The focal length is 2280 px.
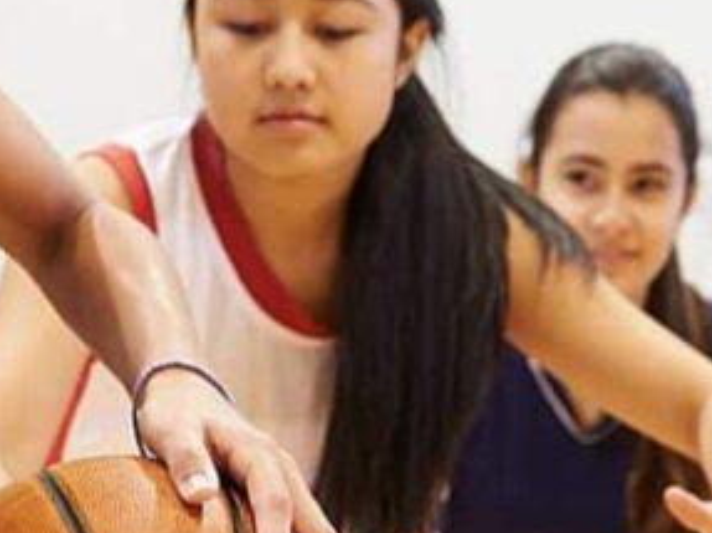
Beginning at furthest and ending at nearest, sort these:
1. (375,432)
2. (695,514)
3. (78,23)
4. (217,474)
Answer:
1. (78,23)
2. (375,432)
3. (695,514)
4. (217,474)

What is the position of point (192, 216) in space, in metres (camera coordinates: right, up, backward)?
(-0.19, 0.06, -2.66)

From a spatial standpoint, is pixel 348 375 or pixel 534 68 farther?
pixel 534 68

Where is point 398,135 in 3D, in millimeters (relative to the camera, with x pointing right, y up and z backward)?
(49, 152, -2625)

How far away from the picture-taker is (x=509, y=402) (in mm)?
3536

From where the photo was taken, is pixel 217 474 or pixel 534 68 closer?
pixel 217 474

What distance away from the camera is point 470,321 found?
2.49 metres

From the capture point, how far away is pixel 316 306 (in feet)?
8.70

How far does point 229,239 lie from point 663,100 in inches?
48.9

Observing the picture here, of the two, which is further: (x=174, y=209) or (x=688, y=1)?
(x=688, y=1)

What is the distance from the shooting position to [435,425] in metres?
2.55

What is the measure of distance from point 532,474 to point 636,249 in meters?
0.38

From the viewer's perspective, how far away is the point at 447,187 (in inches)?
101

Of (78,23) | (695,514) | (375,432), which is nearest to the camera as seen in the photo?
(695,514)

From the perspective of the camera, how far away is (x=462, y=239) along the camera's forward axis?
252cm

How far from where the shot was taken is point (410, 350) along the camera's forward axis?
99.7 inches

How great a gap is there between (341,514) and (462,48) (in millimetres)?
2389

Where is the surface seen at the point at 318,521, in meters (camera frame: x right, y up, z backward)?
(-0.03, -0.18, -1.62)

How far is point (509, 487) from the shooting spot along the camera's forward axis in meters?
3.50

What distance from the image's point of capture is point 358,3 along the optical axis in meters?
2.56

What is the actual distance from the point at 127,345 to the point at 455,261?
0.79 m

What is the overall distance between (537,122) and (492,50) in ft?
3.54

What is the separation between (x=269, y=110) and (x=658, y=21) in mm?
2680
